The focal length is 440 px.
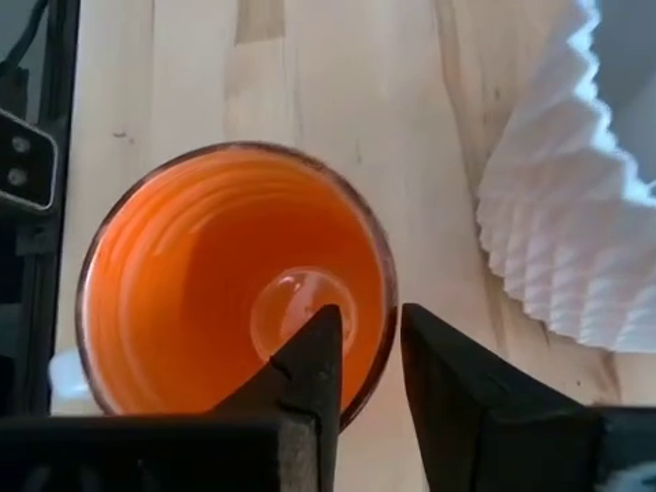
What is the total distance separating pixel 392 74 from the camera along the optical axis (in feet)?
0.779

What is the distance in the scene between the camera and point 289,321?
20.5 cm

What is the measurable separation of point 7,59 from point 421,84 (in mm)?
228

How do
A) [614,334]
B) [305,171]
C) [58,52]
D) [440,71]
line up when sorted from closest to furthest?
[305,171] < [614,334] < [440,71] < [58,52]

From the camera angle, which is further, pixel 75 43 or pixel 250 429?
pixel 75 43

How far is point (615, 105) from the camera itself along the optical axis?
114 millimetres

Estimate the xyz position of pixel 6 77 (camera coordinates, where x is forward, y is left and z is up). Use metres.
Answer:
(0.239, 0.174, 0.091)

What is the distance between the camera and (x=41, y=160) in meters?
0.236

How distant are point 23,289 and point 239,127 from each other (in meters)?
0.147

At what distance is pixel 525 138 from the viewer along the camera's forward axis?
128mm

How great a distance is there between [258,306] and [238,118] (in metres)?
0.109

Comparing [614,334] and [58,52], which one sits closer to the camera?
[614,334]

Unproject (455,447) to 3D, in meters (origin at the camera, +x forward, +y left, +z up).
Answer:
(0.071, -0.021, -0.033)

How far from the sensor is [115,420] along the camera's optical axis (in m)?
0.035

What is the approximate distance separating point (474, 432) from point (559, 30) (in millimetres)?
95

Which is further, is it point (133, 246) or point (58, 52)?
point (58, 52)

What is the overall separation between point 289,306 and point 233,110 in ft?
0.386

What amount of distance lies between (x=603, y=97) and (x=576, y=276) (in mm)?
50

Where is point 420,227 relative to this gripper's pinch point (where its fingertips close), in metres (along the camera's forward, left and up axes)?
(0.108, -0.033, 0.028)

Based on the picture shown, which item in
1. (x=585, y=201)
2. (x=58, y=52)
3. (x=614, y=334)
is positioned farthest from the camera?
(x=58, y=52)

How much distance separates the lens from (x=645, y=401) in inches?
7.31

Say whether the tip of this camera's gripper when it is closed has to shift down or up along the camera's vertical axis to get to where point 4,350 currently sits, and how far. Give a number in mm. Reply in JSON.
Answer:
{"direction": "down", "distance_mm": 37}

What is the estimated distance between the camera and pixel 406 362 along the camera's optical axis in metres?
0.097

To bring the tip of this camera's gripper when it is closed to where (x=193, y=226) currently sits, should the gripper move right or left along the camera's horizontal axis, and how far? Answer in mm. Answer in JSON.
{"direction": "left", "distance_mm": 57}

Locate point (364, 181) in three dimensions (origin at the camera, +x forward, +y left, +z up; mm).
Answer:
(227, -19, 33)

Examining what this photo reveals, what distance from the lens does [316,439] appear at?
5.6 centimetres

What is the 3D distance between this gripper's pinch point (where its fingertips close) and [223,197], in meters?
0.068
